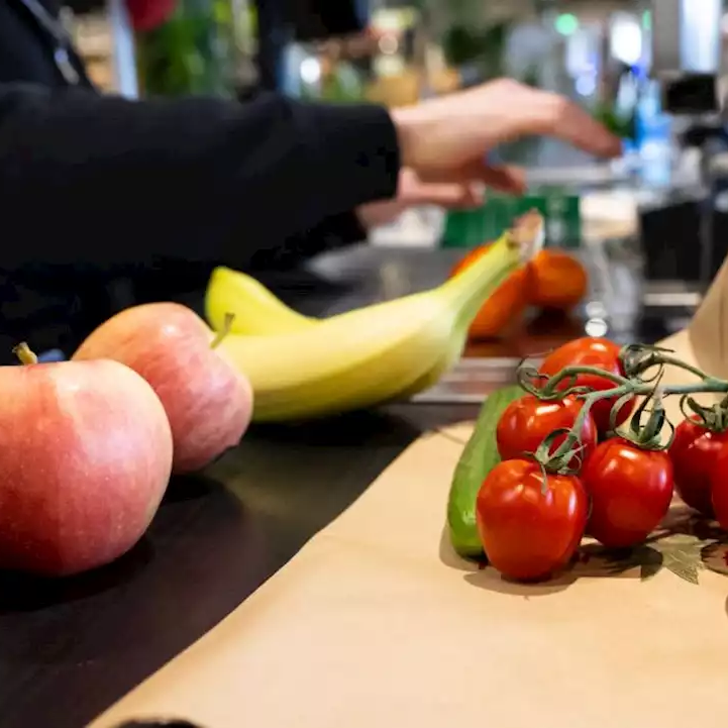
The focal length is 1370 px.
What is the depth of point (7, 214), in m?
0.733
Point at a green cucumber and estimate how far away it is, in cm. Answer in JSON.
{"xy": [476, 474], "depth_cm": 48.8}
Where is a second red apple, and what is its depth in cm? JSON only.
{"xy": [180, 377], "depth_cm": 51.0}
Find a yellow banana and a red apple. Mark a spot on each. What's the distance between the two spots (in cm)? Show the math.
Yellow banana: pixel (373, 340), depth ~ 59.0 cm
Red apple: pixel (48, 463), depth ~ 43.0 cm
Difference in the image plane ~ 9.7 cm
Depth difference = 59.0 - 43.0 = 16.0 cm
Straight-line distance = sqrt(difference in the image plane**2 + depth difference**2) = sqrt(9.7**2 + 16.0**2) = 18.7 cm
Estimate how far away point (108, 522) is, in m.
0.446
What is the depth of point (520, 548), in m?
0.432
